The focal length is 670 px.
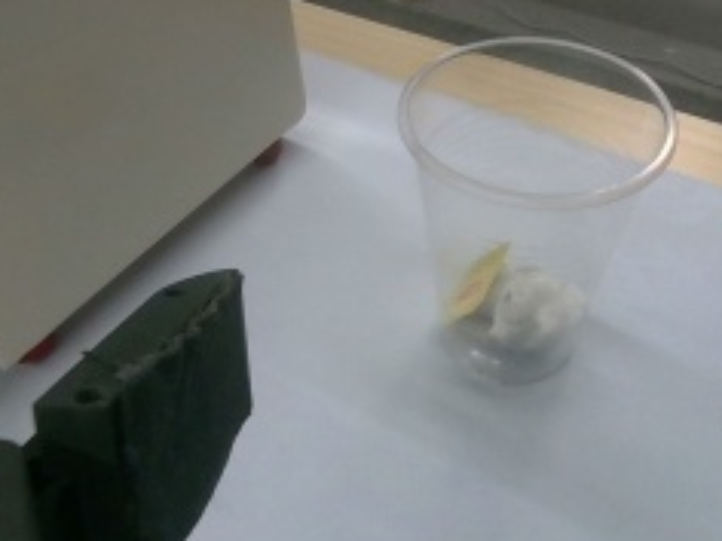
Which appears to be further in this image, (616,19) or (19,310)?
(616,19)

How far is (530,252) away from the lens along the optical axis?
0.560ft

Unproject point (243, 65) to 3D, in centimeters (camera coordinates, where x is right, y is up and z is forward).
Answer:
(-4.3, 7.7, 25.3)

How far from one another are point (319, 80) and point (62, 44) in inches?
6.74

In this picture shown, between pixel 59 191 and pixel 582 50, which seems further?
pixel 59 191

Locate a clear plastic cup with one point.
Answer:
(536, 184)

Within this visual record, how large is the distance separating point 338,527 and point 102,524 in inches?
5.55

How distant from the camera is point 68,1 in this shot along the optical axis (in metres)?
0.19

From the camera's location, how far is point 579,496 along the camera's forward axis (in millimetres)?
197

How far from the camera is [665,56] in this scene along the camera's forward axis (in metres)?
1.46

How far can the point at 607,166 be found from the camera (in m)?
0.19

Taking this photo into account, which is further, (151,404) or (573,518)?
(573,518)

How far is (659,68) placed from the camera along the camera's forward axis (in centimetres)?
143.6

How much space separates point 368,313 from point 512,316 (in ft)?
0.22

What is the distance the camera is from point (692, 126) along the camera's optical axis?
1.090ft

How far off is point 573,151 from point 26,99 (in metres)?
0.16

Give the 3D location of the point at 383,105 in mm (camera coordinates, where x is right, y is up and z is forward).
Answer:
(12, 82, 329)

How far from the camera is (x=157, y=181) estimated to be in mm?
241
